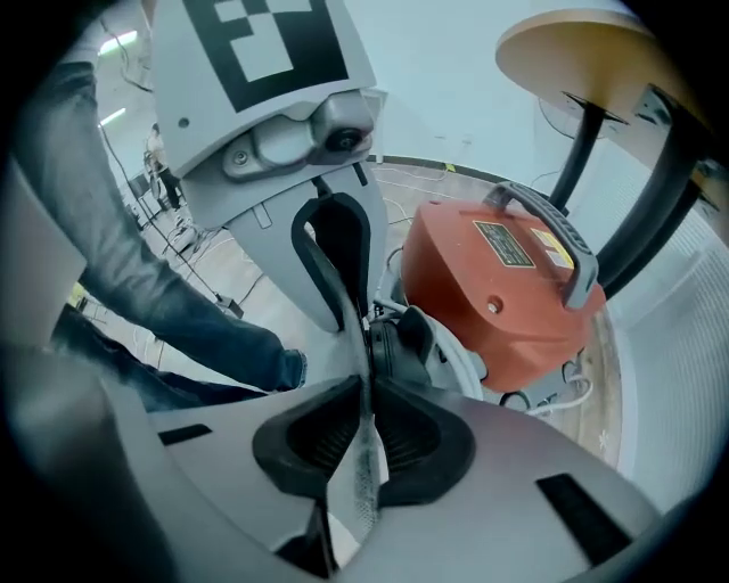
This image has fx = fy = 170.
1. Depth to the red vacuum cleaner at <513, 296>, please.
about 3.6in
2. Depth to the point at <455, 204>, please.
about 6.0in
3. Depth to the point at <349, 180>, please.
about 3.6in
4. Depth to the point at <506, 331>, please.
about 3.2in
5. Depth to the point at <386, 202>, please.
about 41.5in
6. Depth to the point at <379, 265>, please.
about 5.0in
